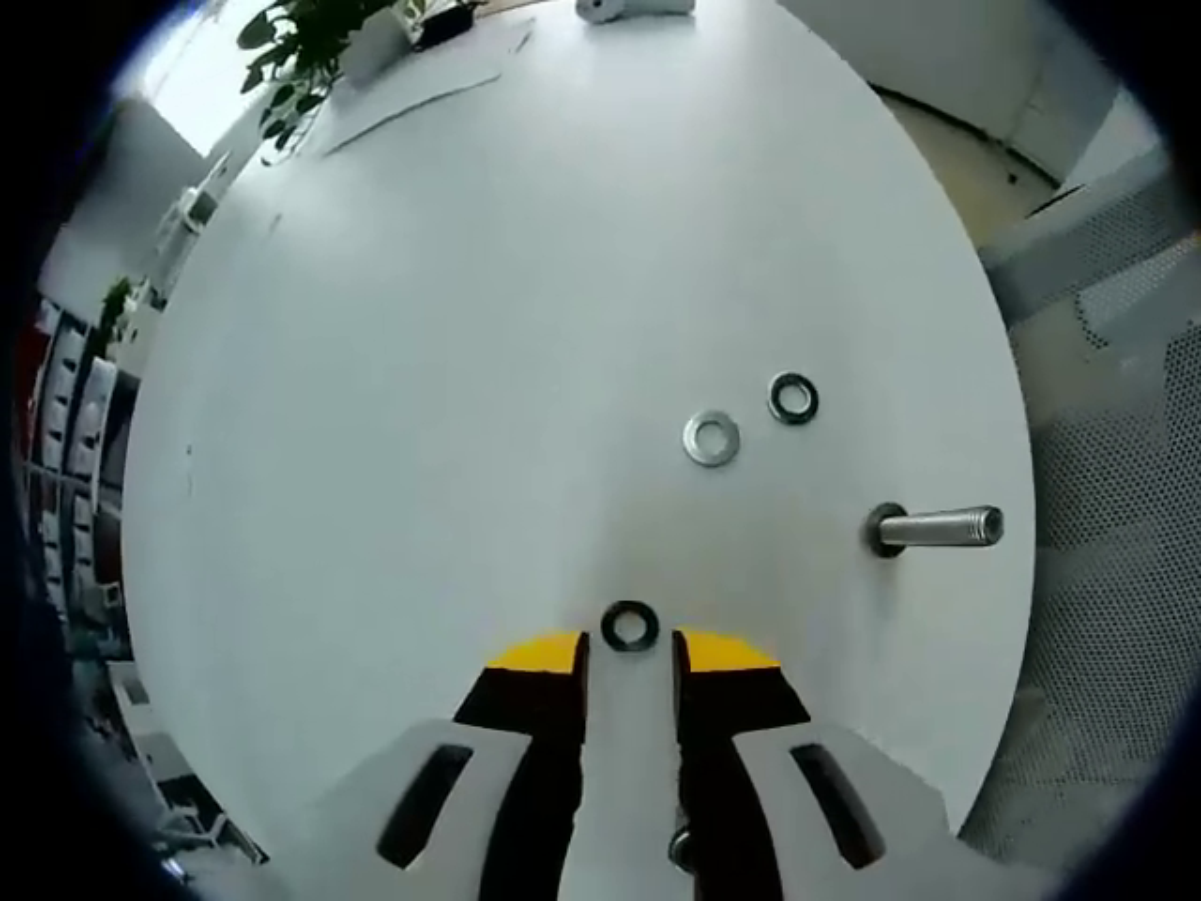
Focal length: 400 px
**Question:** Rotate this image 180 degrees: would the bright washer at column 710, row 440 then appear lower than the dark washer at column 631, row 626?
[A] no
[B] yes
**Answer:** [B] yes

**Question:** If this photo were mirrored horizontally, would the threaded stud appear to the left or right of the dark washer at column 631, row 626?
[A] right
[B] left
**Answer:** [B] left

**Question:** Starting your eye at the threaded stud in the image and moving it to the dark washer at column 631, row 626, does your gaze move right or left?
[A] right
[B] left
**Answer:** [B] left

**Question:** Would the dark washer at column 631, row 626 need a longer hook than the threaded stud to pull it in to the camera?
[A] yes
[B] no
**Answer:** [A] yes

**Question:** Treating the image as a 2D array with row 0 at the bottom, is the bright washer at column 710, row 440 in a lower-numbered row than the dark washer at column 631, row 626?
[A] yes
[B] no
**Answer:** [B] no

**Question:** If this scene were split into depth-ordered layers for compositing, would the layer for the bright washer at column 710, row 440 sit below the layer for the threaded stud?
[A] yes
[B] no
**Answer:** [A] yes

